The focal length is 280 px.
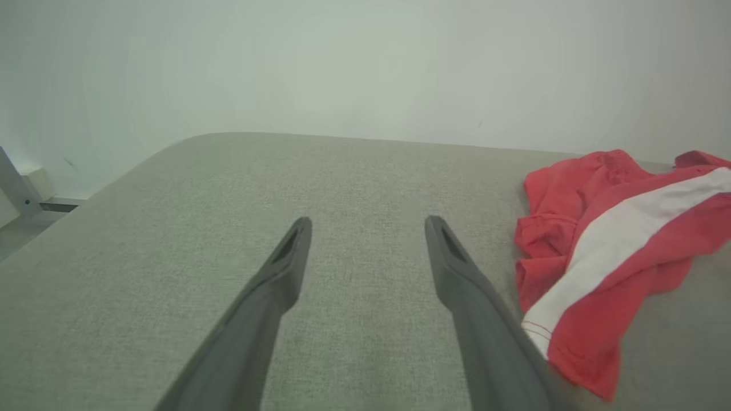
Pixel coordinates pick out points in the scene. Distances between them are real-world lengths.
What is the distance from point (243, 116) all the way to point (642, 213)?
2.329ft

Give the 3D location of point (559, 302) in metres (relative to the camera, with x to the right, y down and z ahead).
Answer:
(0.123, 0.054, 0.173)

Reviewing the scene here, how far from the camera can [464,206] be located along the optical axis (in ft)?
1.009

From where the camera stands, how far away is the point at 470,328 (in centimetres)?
7.3

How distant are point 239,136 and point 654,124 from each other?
37.33 inches

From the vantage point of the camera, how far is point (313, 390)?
0.554ft

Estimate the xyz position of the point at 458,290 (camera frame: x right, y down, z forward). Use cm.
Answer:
(2.8, 2.2, 8.2)

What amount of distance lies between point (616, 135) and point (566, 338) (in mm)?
766

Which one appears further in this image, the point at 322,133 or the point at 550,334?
the point at 322,133

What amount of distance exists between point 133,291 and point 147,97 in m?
0.611

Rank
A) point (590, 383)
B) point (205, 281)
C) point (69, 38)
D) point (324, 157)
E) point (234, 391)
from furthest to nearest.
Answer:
point (69, 38) > point (324, 157) > point (205, 281) > point (590, 383) > point (234, 391)

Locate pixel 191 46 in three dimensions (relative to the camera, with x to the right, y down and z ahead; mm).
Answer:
(-363, -359, 567)

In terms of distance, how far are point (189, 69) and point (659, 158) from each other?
1.165 meters

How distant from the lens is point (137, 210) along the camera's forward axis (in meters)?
0.291

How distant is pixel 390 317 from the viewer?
0.675ft

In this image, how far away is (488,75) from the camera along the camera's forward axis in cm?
60.6

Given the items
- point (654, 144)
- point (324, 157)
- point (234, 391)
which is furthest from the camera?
point (654, 144)

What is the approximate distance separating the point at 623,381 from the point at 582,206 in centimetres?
17.0

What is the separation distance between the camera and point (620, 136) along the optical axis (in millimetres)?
667

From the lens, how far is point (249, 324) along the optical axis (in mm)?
67

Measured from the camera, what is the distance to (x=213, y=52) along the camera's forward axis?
1.883ft

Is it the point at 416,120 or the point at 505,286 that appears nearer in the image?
the point at 505,286

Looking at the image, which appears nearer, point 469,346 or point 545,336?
point 469,346
